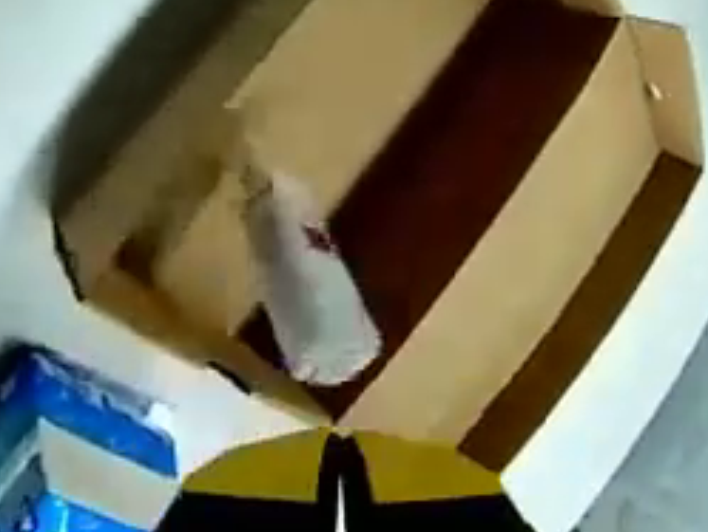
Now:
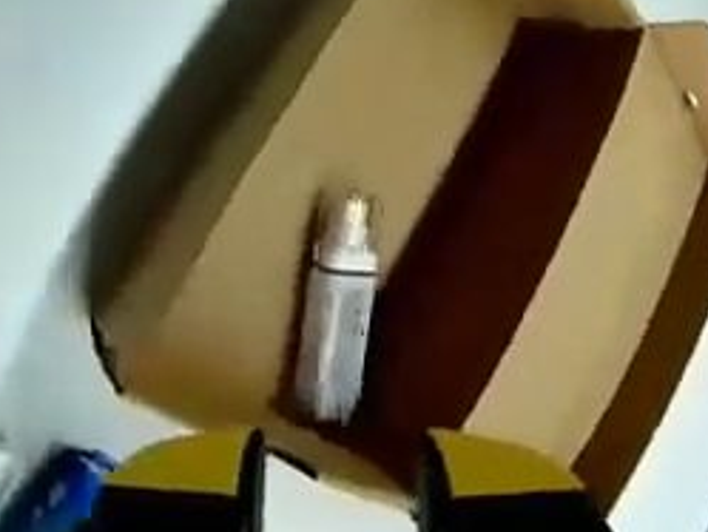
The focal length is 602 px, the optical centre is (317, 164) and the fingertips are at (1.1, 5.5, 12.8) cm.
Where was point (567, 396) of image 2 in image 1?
[486, 349]
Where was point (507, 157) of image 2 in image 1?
[468, 113]
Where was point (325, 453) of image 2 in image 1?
[260, 371]
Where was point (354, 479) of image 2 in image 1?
[284, 398]
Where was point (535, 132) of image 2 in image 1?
[499, 94]
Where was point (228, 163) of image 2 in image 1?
[205, 92]
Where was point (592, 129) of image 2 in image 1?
[554, 102]
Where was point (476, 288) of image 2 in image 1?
[417, 233]
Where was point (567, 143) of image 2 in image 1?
[527, 111]
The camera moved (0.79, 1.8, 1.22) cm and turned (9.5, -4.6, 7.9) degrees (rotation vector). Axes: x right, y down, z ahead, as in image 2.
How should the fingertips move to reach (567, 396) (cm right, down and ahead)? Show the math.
In image 1: (486, 349)
Lens distortion: too large to triangulate
Depth by eye ≈ 31.2 cm
Right of the camera ≈ 14.6 cm
Down from the camera ≈ 13.6 cm
From the fingertips = (right, down, depth) - fingertips = (14.6, 13.6, 31.2) - (1.1, 5.5, 12.8) = (13.5, 8.1, 18.4) cm
Is that point where the fingertips would close? no
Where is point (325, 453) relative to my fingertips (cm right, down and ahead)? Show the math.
In image 1: (260, 371)
Lens distortion: too large to triangulate
Depth by eye ≈ 26.1 cm
Right of the camera ≈ 0.4 cm
Down from the camera ≈ 13.7 cm
From the fingertips = (right, down, depth) - fingertips = (0.4, 13.7, 26.1) - (1.1, 5.5, 12.8) = (-0.7, 8.2, 13.3) cm
Is that point where the fingertips would close? no
